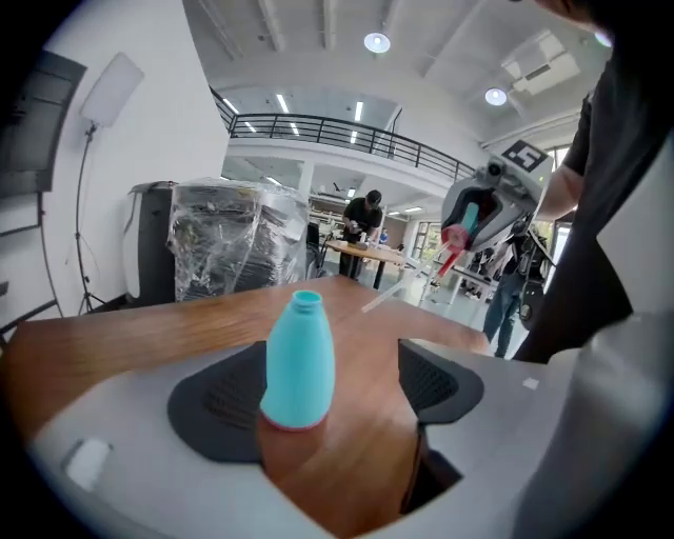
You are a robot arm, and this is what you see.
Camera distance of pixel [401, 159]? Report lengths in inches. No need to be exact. 143 inches
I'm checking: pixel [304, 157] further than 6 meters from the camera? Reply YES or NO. NO
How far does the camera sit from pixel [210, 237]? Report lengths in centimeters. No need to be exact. 43 centimeters
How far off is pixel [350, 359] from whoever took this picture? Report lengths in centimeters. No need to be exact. 24 centimeters
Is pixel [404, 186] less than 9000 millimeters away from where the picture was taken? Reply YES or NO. YES
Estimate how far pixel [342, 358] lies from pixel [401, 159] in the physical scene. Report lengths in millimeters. 4827 millimeters
